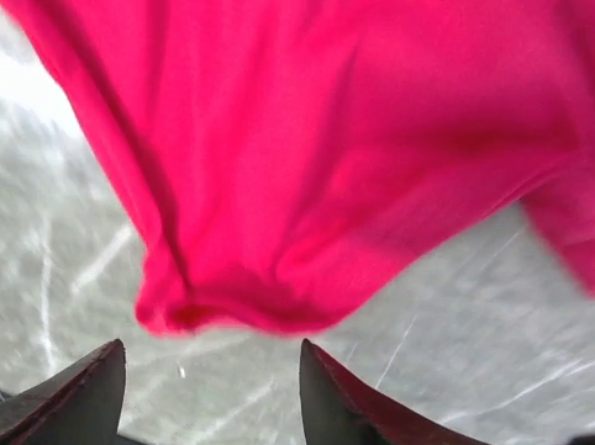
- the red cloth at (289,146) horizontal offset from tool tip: 3.3 cm right
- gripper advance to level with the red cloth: 10.9 cm
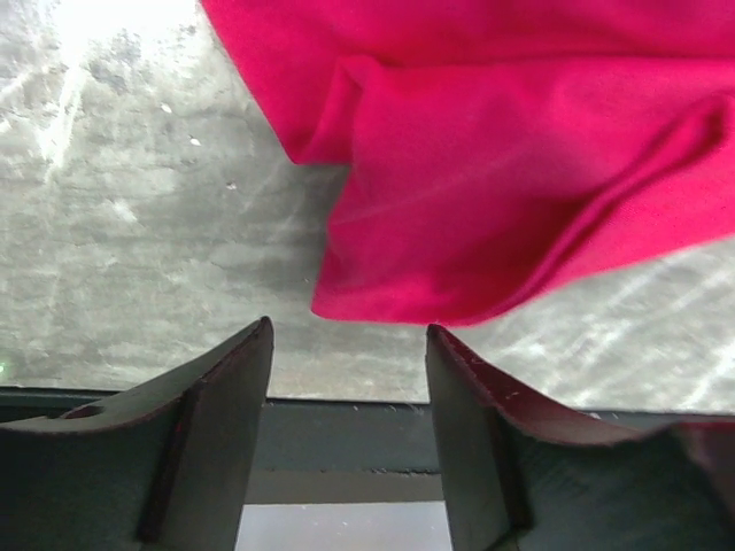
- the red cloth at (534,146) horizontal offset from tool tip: 4.9 cm right
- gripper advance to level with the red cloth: 1.9 cm
